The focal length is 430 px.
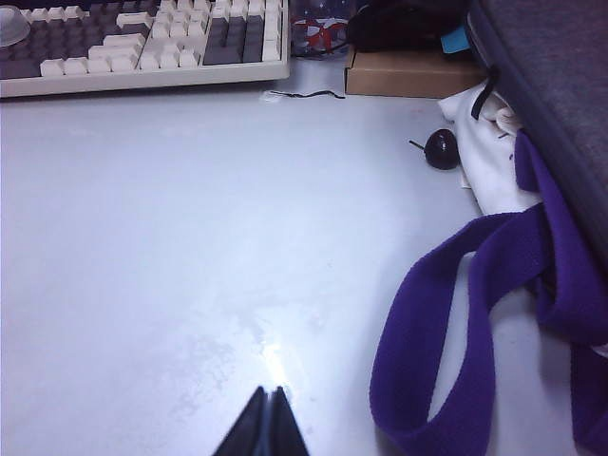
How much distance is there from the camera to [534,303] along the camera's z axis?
25.6cm

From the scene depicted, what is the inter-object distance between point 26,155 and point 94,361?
237mm

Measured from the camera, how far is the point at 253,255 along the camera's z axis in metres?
0.291

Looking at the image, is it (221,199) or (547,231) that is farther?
(221,199)

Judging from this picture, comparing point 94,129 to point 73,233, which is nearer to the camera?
point 73,233

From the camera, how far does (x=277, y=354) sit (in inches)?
9.40

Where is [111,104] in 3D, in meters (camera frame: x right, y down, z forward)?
(-0.202, -0.125, 0.443)

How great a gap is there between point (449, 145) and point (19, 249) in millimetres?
320

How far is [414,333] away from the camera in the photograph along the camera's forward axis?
236 mm

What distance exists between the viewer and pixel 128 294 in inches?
10.63

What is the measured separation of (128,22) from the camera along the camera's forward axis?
0.462 metres

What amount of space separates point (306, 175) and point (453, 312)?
0.520 ft

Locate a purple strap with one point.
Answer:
(446, 324)

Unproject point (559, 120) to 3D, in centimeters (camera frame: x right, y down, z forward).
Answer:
(13.1, -5.6, 22.8)

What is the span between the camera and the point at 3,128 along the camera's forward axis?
0.415 m

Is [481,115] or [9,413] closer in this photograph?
[9,413]

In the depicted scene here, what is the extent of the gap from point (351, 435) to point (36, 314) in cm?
19.7

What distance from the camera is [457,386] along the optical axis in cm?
17.3
